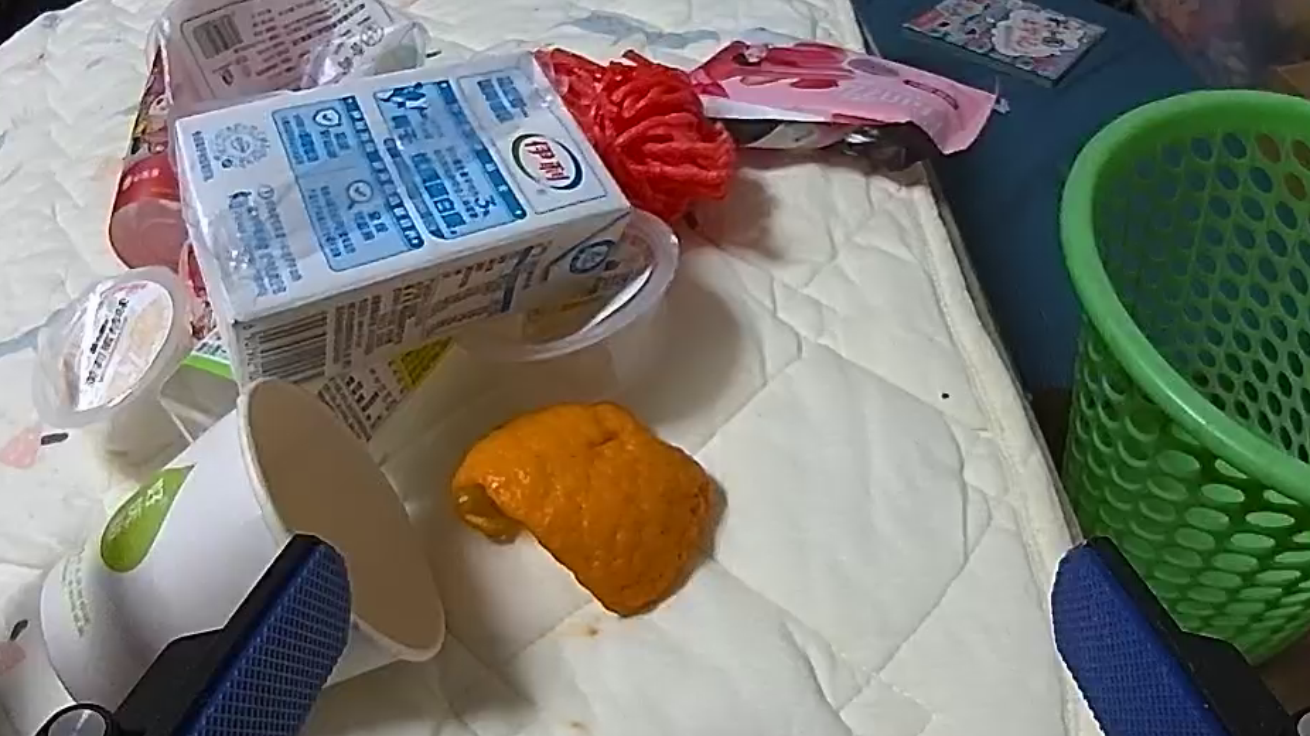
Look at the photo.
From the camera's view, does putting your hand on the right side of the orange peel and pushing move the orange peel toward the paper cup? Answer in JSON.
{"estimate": "yes"}
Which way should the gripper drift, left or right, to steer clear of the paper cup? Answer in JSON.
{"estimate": "right"}
